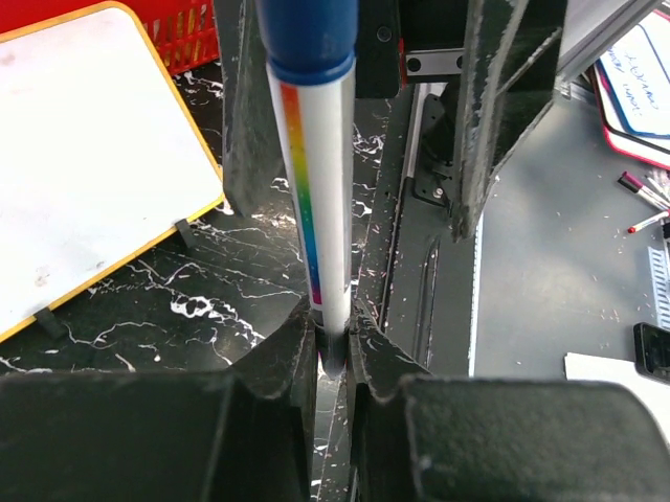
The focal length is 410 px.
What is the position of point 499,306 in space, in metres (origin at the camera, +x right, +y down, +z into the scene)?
(0.227, 0.073, 0.566)

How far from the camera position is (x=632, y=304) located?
648 millimetres

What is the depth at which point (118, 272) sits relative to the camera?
434mm

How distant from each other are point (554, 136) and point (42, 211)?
2.553ft

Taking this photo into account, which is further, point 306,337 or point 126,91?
point 126,91

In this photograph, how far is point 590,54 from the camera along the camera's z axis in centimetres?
70.0

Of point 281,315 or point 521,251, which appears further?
point 521,251

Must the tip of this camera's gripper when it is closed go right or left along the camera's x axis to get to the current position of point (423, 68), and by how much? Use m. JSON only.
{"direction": "right", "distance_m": 0.038}

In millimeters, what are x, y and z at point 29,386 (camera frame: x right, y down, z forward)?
(-26, 11, 34)

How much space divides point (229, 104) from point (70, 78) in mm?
330

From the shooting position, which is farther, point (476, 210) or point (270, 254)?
point (270, 254)

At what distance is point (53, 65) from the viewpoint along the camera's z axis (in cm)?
35.1

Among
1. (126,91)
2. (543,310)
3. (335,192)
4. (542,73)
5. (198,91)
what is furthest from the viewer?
(543,310)

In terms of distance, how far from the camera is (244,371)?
8.6cm

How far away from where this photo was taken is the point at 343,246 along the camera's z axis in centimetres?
8.3

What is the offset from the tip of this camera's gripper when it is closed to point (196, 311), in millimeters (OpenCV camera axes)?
(-151, 42, 296)

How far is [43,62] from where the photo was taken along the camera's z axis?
0.347m

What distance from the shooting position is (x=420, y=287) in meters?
0.540

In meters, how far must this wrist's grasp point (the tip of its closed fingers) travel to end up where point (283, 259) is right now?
0.353

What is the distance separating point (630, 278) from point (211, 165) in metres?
0.676

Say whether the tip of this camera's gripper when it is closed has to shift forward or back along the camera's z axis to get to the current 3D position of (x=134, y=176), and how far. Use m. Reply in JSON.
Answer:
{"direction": "forward", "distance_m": 0.258}

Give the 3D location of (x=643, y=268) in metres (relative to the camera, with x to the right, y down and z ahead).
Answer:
(0.521, 0.023, 0.685)

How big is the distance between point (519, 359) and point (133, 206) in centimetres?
50.9

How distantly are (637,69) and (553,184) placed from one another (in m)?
0.406

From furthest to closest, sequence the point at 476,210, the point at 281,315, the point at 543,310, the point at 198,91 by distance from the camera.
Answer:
the point at 543,310, the point at 198,91, the point at 281,315, the point at 476,210

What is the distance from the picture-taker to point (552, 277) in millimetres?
615

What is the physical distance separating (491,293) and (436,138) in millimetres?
239
